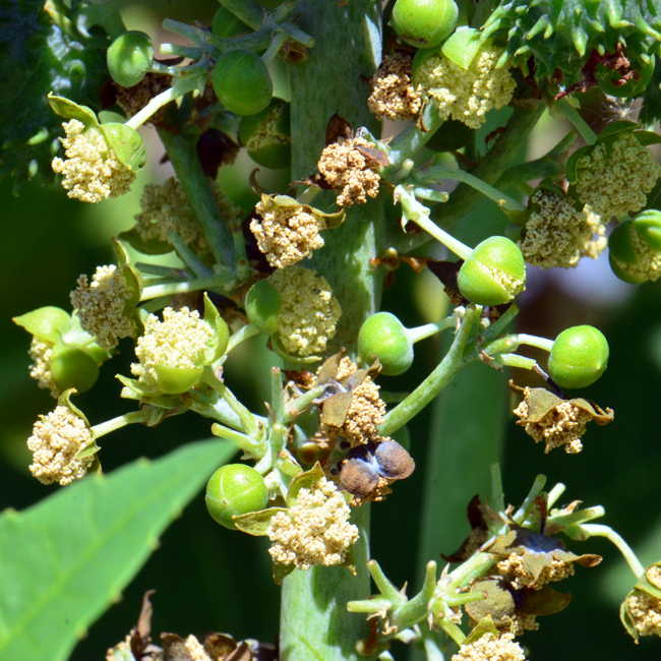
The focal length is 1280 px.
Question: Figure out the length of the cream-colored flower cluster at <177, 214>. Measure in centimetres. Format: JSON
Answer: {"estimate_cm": 1.3}

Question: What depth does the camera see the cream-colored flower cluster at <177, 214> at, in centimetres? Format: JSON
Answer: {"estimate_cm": 16.7}

